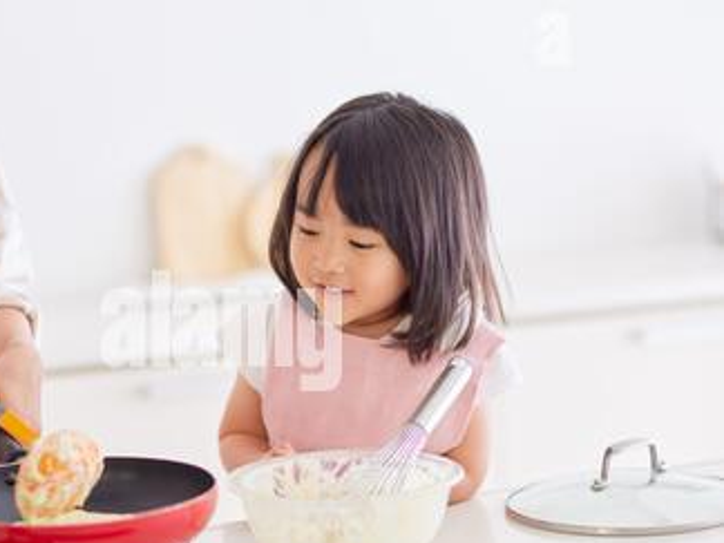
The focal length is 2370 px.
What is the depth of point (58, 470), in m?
2.207
